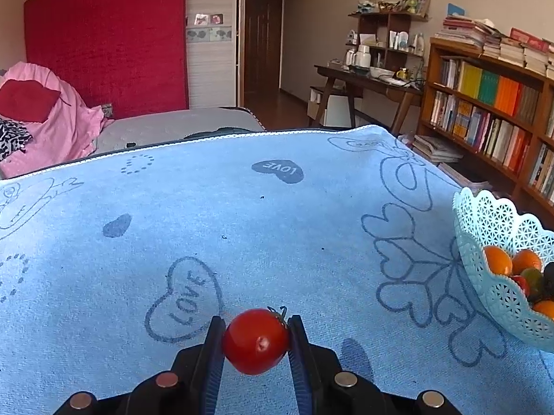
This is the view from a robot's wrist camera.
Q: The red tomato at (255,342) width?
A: 1.0 inches
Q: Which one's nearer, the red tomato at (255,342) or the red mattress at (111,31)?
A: the red tomato
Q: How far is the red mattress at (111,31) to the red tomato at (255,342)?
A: 124.9 inches
